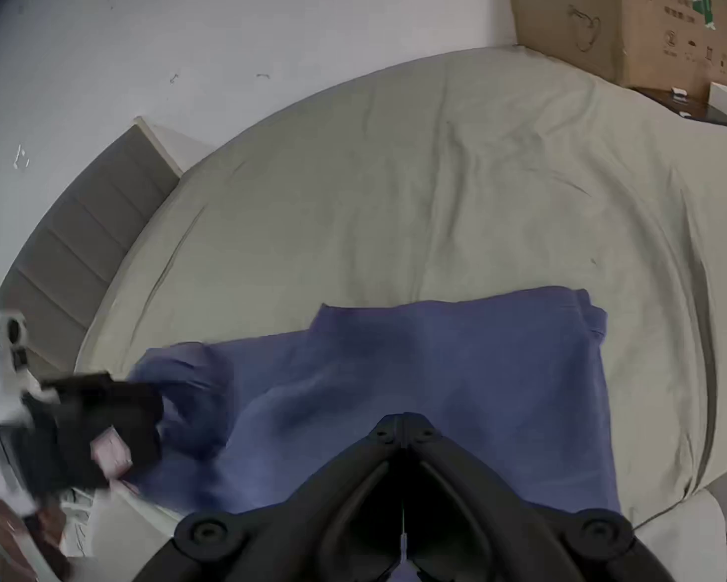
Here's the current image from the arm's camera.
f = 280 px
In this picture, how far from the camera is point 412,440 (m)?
Around 0.080 m.
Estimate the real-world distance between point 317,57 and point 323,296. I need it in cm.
Around 100.3 cm.
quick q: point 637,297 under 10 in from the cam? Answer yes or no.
Yes.
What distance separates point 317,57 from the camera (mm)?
Around 781 mm.
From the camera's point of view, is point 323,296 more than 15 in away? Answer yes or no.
No.
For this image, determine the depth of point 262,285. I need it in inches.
Around 11.3 in.
